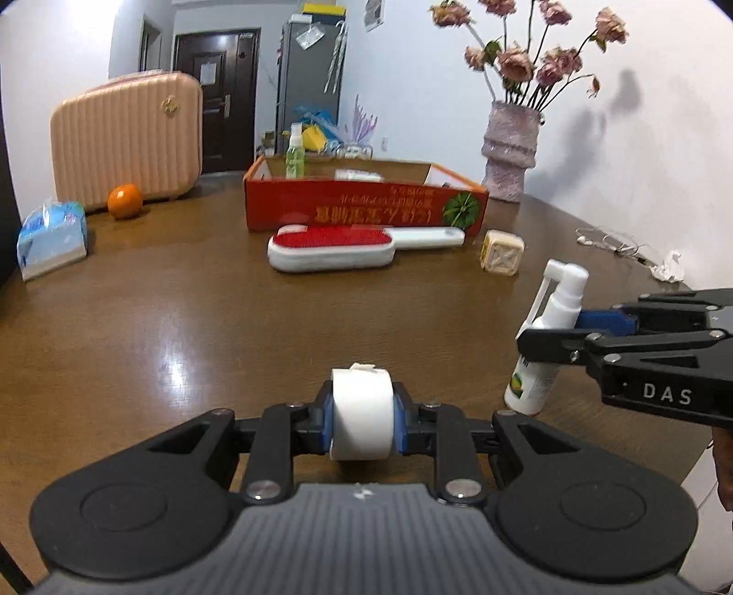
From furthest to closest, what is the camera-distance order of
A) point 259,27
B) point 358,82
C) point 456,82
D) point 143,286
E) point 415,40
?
point 259,27 > point 358,82 > point 415,40 > point 456,82 > point 143,286

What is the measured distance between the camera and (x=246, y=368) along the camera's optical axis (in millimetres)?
214

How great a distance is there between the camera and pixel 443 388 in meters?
0.215

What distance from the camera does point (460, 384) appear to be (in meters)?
0.218

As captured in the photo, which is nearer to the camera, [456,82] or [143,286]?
[143,286]

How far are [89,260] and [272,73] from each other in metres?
4.650

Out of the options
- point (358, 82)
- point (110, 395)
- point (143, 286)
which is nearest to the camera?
point (110, 395)

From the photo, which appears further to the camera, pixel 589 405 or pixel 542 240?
pixel 542 240

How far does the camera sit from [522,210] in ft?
2.292

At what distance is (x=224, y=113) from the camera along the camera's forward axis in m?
3.825

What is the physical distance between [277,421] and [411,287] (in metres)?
0.251

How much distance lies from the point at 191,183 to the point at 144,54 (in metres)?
3.462

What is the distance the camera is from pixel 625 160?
578mm

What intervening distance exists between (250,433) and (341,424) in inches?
1.61

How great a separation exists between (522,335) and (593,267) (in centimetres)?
39.0

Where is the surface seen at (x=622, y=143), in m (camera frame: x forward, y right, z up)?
(0.569, 0.608, 0.382)

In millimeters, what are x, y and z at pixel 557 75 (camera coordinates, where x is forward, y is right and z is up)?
(504, 397, 472)

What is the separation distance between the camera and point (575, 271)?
156 millimetres

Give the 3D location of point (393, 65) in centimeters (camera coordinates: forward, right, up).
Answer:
(167.7, 16.7, 142.6)

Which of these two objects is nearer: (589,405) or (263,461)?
(263,461)

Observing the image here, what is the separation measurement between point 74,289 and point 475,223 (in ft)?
1.707

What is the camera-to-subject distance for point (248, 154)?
4244 millimetres

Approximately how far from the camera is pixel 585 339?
13.3cm
